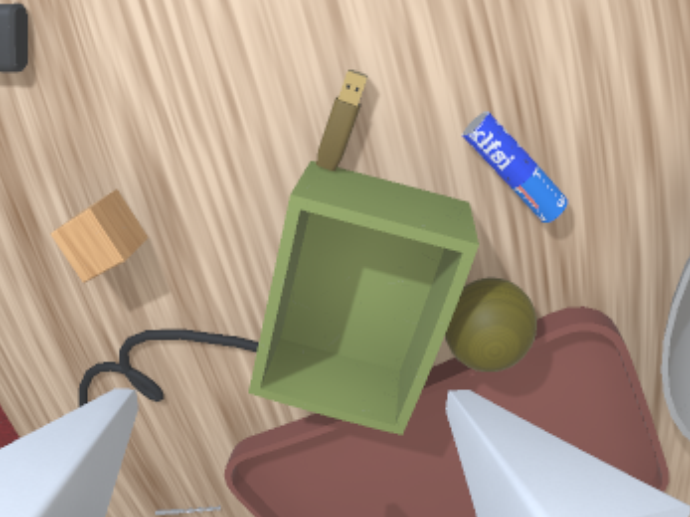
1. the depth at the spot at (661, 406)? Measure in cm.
27 cm
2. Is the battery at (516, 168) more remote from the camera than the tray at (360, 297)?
no
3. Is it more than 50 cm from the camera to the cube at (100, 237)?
no
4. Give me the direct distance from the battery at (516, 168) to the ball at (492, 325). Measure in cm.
6 cm
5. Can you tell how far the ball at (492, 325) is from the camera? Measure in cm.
22 cm
